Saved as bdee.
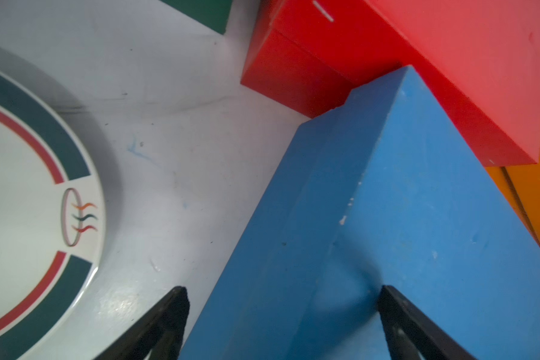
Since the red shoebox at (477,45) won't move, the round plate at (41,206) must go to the right in the image to meet it.
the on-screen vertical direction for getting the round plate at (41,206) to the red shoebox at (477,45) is up
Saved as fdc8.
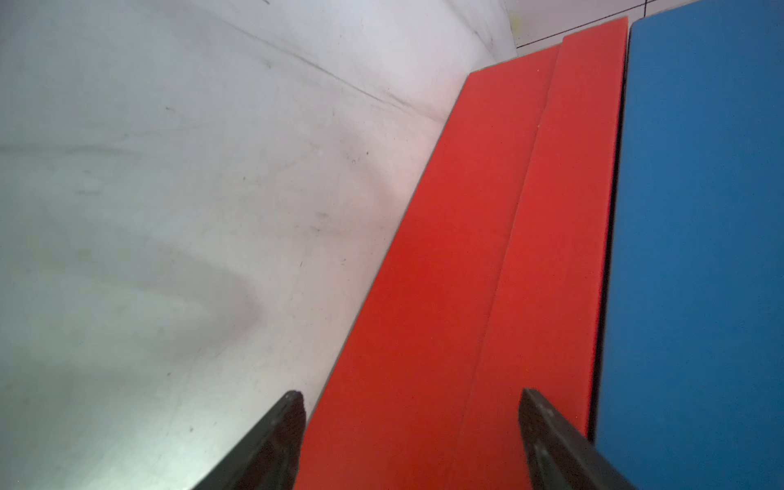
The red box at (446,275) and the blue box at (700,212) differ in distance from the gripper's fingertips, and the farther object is the blue box.
